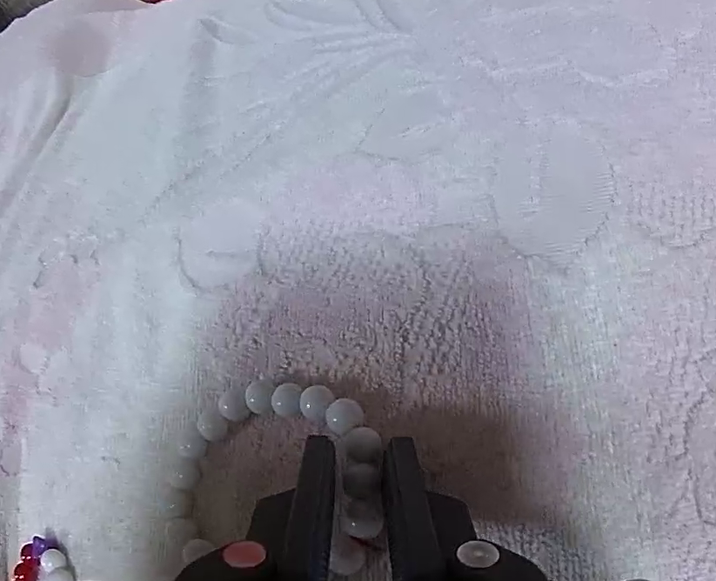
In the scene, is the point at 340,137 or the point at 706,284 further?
the point at 340,137

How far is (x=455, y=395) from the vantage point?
0.129m

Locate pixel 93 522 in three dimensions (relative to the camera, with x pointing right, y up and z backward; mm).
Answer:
(-89, -77, -152)

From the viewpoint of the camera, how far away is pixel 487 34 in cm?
20.1

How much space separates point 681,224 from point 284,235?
0.125 metres

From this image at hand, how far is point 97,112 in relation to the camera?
341 mm

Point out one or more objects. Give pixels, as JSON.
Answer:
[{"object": "white bead bracelet", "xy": [257, 439]}]

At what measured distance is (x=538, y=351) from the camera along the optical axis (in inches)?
5.00

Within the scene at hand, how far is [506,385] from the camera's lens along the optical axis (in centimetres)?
12.6

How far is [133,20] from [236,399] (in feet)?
1.509

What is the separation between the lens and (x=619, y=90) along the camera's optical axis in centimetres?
16.1

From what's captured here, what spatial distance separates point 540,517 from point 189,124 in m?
0.238

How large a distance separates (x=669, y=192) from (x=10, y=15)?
106.7cm

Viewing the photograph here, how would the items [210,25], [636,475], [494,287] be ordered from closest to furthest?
[636,475] → [494,287] → [210,25]

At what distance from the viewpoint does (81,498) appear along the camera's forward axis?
159 mm

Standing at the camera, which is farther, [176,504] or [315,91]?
[315,91]

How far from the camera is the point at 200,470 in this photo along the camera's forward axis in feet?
0.480

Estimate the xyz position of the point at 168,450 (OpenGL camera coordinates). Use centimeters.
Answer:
(-5.9, -5.0, -15.4)
